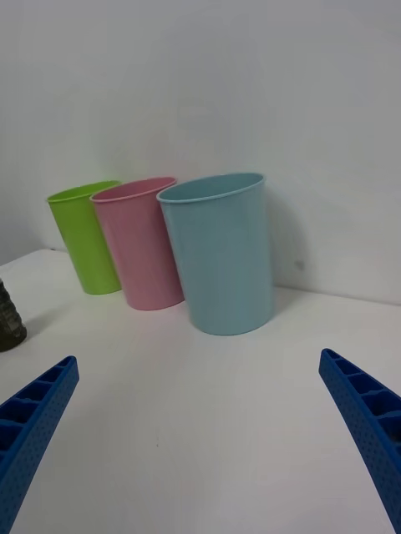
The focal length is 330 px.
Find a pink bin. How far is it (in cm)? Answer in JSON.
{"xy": [133, 223], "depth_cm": 54.1}
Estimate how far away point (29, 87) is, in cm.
79.5
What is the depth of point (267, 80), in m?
0.476
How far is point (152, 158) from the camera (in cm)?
66.7
